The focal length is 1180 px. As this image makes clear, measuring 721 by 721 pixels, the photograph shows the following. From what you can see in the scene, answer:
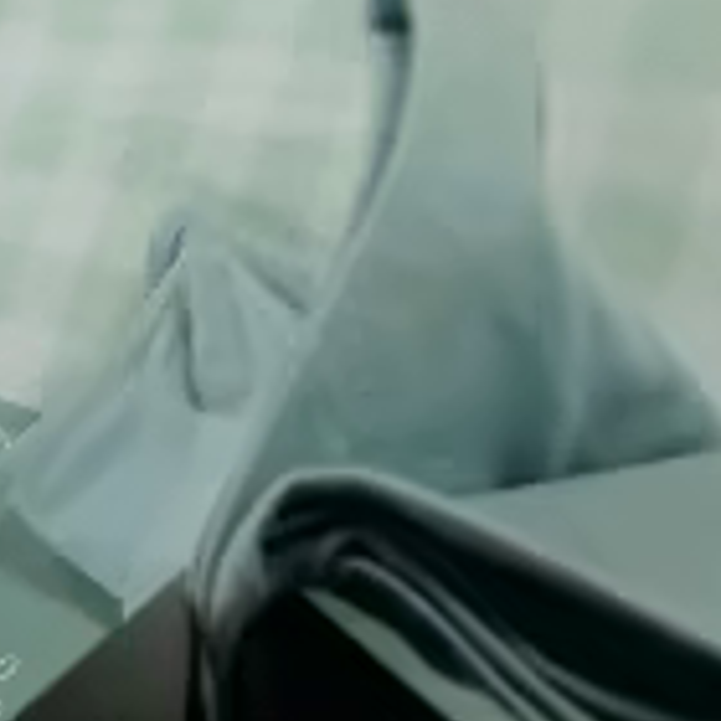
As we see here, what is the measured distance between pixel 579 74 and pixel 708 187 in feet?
0.242

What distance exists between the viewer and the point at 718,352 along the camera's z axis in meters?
0.432

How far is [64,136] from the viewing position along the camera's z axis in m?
0.599

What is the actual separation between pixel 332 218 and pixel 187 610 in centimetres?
35.8

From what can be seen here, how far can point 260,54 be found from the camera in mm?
562

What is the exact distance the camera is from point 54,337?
0.562 metres

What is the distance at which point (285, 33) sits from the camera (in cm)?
55.9

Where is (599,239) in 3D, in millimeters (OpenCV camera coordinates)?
(90, -46, 462)

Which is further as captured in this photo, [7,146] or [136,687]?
[7,146]

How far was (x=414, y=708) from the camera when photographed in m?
0.140

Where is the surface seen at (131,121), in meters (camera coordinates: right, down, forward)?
(-0.114, -0.120, 0.584)

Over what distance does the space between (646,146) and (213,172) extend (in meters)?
0.196

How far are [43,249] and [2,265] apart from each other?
26mm

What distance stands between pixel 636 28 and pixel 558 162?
6.1cm

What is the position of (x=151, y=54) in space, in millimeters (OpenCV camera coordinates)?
(-105, -156, 592)

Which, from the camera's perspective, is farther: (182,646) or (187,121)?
(187,121)

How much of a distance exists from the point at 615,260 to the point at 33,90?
1.094ft

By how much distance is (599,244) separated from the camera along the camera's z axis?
1.514ft

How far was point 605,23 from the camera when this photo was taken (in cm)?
48.8

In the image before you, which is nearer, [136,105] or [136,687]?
[136,687]

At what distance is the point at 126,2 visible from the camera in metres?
0.612
